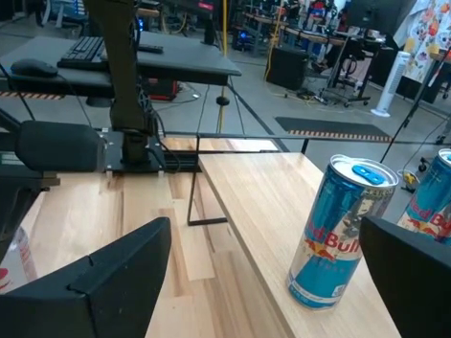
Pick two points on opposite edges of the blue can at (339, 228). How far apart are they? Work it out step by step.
True size ≈ 14.1 cm
Edges: (306, 306), (369, 159)
Apparent size = √((369 − 306)² + (306 − 159)²) = 160 px
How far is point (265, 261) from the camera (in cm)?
32.4
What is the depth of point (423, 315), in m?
0.076
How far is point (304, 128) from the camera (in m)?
3.386
